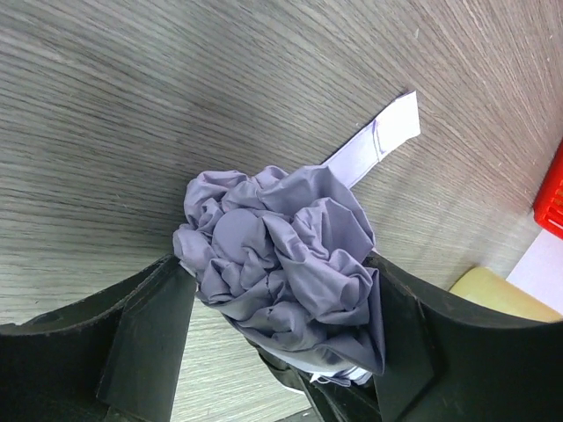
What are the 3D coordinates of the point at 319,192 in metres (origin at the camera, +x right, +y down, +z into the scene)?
(0.013, -0.007, 0.118)

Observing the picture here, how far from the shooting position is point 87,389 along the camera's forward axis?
0.066 meters

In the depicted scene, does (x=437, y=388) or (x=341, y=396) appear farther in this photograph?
(x=341, y=396)

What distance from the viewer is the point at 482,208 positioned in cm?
35.1

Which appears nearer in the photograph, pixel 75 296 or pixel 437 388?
pixel 437 388

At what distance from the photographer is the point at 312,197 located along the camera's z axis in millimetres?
117

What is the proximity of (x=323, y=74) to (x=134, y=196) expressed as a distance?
0.092 m

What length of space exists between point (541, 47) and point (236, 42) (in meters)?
0.257

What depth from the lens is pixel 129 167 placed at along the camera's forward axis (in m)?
0.119

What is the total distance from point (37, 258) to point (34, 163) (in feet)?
0.111

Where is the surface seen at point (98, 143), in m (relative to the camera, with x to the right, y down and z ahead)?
(-0.059, -0.022, 0.109)

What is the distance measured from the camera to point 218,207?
11.9 centimetres

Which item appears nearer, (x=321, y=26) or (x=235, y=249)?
(x=235, y=249)

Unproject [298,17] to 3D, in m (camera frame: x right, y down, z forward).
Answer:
(0.006, -0.073, 0.128)

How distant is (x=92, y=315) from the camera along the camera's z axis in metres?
0.078

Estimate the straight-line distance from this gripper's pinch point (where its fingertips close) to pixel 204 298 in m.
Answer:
0.045

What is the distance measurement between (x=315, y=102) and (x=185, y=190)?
6.9cm

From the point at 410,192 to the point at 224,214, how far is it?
17.1cm

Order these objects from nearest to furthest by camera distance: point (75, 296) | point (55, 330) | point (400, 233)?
point (55, 330), point (75, 296), point (400, 233)

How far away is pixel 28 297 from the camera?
120mm

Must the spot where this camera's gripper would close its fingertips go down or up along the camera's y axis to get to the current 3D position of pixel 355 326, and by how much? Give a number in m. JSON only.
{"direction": "down", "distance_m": 0.017}

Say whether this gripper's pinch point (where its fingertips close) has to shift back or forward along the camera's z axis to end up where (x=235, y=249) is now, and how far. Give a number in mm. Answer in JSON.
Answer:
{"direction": "back", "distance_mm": 39}

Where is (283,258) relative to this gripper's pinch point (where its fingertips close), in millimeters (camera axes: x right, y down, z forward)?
(4, -5, -46)

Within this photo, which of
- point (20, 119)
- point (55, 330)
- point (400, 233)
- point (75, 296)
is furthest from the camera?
point (400, 233)

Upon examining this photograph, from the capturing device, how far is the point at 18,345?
4.9 cm

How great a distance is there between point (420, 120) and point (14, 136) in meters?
0.196

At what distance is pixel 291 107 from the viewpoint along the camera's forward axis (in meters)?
0.147
